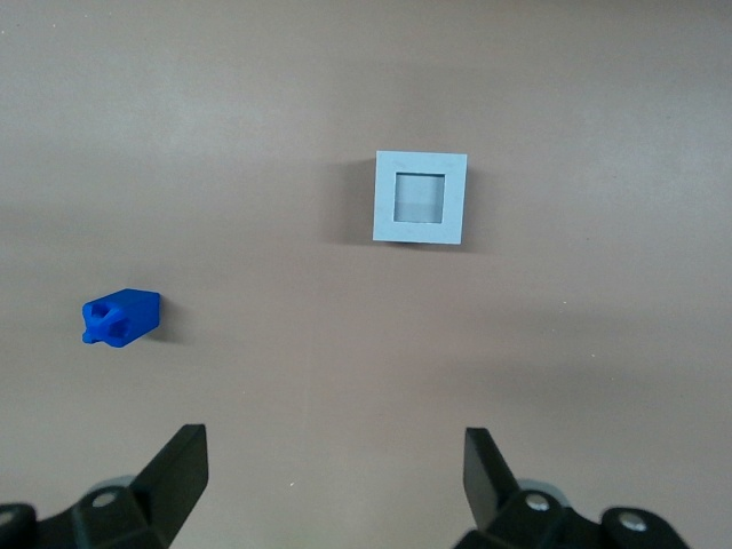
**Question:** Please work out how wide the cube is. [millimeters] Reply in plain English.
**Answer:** The real width of the cube is roughly 89 millimeters.

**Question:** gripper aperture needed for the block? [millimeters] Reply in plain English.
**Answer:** The real-world width of the block is close to 89 millimeters.

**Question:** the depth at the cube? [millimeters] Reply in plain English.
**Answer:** Seen from the camera, the cube lies at a depth of 459 millimeters.

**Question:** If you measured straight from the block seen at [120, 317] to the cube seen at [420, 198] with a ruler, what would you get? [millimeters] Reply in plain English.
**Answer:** The segment joining the block and the cube has a length of 348 millimeters.

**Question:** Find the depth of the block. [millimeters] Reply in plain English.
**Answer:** The block sits 477 millimeters from the camera.

